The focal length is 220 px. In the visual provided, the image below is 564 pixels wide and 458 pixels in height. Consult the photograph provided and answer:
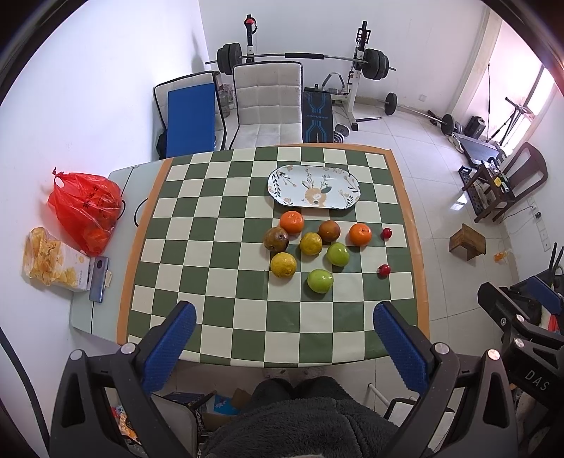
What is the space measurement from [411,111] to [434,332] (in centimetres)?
260.2

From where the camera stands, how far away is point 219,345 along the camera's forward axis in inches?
18.61

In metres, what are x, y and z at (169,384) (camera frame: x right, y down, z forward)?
(-0.740, 0.949, 1.024)

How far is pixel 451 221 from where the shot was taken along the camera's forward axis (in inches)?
57.58

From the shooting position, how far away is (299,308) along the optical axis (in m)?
0.510

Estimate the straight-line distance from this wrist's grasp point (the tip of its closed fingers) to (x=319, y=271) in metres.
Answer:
0.391

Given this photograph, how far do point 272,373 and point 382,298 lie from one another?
2.856ft

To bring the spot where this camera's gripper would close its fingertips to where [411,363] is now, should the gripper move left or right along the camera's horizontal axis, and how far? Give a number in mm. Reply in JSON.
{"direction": "right", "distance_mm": 55}

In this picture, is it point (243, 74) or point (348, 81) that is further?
point (348, 81)

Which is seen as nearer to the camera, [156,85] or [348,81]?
[156,85]

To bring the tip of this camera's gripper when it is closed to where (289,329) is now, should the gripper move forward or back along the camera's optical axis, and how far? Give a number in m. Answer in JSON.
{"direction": "forward", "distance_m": 0.358}

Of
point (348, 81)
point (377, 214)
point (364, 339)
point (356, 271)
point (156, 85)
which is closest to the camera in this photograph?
point (364, 339)

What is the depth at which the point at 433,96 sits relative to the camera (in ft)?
5.950

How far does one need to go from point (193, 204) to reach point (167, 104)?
0.949 m

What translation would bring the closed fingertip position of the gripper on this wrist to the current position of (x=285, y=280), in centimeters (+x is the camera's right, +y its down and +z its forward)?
(0.5, 7.1, 40.8)

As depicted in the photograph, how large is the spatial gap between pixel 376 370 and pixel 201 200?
130.0 centimetres

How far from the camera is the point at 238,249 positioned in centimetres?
57.6

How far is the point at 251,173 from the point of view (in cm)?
68.7

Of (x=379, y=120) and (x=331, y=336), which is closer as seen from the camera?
(x=331, y=336)

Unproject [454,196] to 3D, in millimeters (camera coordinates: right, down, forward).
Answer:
(1657, -414, 1578)

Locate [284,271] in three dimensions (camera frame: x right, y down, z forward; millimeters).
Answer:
(2, 78, 512)

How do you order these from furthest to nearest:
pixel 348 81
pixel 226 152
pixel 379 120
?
1. pixel 379 120
2. pixel 348 81
3. pixel 226 152

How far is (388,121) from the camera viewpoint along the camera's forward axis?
2007 mm

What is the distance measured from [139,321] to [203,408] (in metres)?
0.896

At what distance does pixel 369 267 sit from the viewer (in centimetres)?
54.8

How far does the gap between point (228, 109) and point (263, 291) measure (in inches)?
87.32

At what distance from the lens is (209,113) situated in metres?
1.030
